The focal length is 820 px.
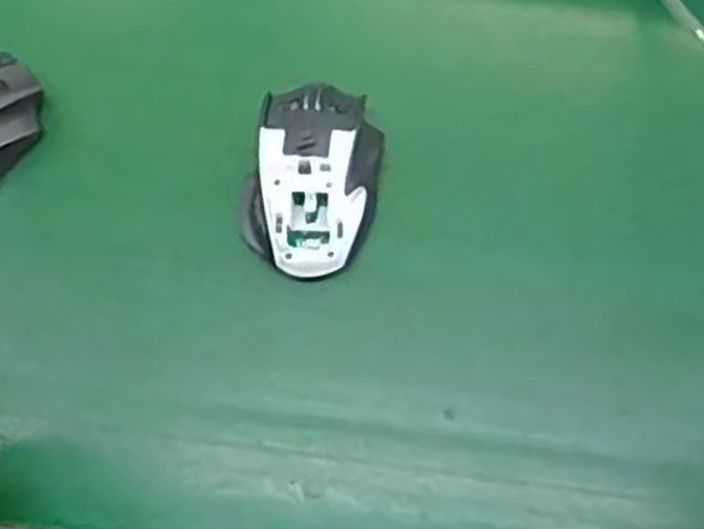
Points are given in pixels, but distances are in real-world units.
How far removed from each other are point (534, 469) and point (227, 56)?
317 mm

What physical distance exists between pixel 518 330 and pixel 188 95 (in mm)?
253

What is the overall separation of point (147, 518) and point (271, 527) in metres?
0.060

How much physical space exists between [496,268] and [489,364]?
0.061m

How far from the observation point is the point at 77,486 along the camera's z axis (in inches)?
16.41

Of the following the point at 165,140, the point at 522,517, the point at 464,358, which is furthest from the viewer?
the point at 165,140

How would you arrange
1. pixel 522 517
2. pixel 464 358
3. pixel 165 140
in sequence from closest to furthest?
pixel 522 517
pixel 464 358
pixel 165 140

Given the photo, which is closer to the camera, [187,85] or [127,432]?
[127,432]

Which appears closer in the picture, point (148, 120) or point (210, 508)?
point (210, 508)

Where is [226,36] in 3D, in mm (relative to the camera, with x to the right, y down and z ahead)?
(-81, -148, 535)

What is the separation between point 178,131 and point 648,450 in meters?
0.332

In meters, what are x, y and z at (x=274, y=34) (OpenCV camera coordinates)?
(-0.050, -0.150, 0.535)

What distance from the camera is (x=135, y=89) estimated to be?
52.3 centimetres

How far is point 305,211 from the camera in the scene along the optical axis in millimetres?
452

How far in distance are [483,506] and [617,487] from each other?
68mm

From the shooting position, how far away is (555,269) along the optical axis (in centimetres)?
47.8

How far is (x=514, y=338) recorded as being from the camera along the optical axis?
46.1 cm

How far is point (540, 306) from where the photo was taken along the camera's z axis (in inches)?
18.46

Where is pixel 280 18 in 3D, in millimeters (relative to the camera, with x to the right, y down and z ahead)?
(-47, -161, 537)

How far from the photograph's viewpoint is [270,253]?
455 mm

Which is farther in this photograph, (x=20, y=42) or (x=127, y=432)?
(x=20, y=42)

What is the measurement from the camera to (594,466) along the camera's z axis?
0.411 meters

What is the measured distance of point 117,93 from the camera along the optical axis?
521 mm
